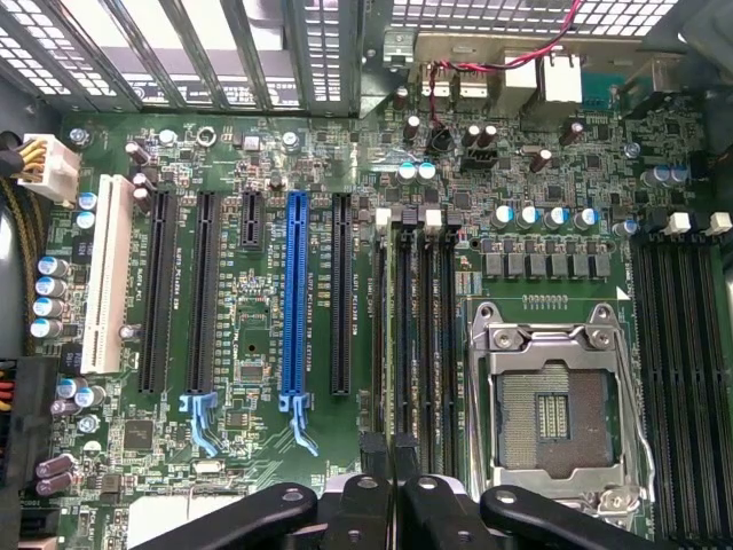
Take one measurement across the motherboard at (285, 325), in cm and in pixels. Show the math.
Real size ≈ 27.0 cm
Edge pixels: (46, 331), (636, 317)
Size in pixels = √((636 - 46)² + (331 - 317)²) = 590 px
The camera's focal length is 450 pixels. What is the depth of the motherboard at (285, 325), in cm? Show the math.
Depth = focal length · real size / size in pixels = 450 · 27.0 / 590 = 20.6 cm
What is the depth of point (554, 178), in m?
0.224
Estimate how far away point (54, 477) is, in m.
0.185
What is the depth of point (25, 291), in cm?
20.0
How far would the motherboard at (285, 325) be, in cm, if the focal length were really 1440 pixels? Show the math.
Depth = focal length · real size / size in pixels = 1440 · 27.0 / 590 = 65.9 cm
